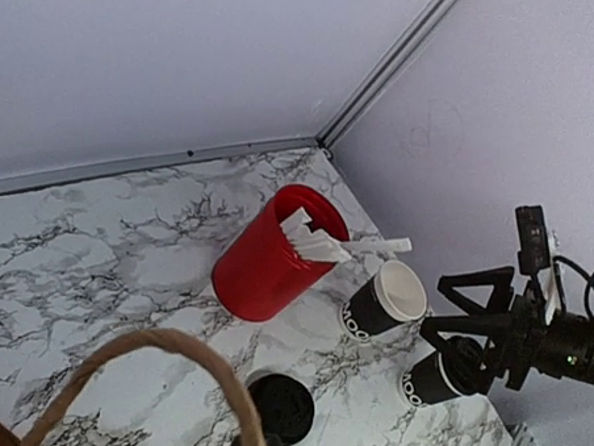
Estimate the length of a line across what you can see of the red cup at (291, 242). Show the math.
Real span ≈ 18.1 cm
Endpoints: (226, 308), (330, 204)
Span in pixels = sqrt((330 - 226)^2 + (308 - 204)^2) = 147 px
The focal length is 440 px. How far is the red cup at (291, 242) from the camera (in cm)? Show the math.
Depth = focal length * real span / span in pixels = 440 * 18.1 / 147 = 54.2 cm
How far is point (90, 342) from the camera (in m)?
0.440
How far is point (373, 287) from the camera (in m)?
0.569
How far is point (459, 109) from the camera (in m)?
0.722
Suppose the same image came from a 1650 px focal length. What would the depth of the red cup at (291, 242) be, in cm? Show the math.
Depth = focal length * real span / span in pixels = 1650 * 18.1 / 147 = 203.2 cm
